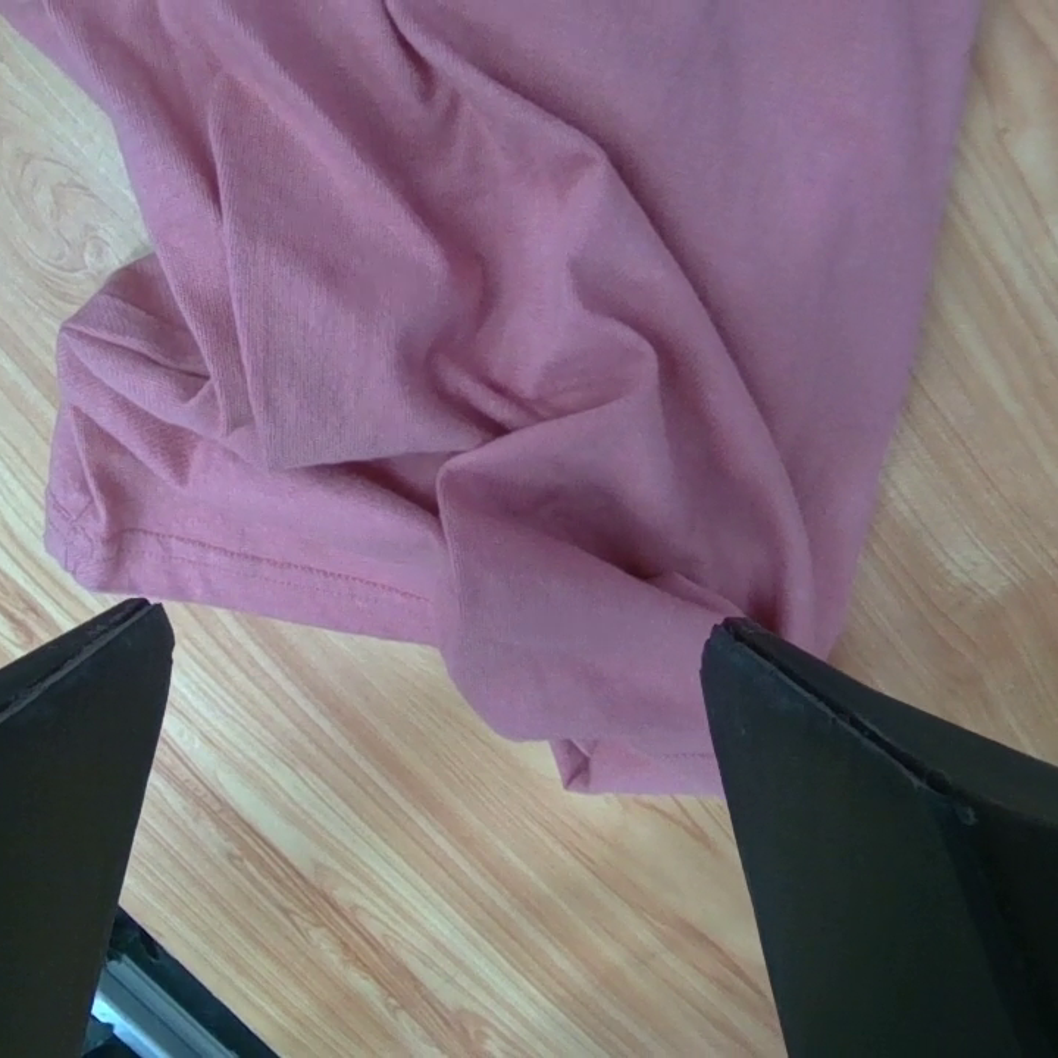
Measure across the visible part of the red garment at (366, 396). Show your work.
True span ≈ 21.2 cm
Endpoints: (62, 396), (901, 396)
Span in the image = 901 - 62 = 839 px
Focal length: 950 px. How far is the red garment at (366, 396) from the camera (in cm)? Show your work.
Distance from the camera = focal length × true span / span in the image = 950 × 21.2 / 839 = 24.0 cm
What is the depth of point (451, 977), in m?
0.33
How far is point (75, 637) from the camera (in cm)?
12.9
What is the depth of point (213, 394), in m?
0.23
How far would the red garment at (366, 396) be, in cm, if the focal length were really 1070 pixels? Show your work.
Distance from the camera = focal length × true span / span in the image = 1070 × 21.2 / 839 = 27.0 cm
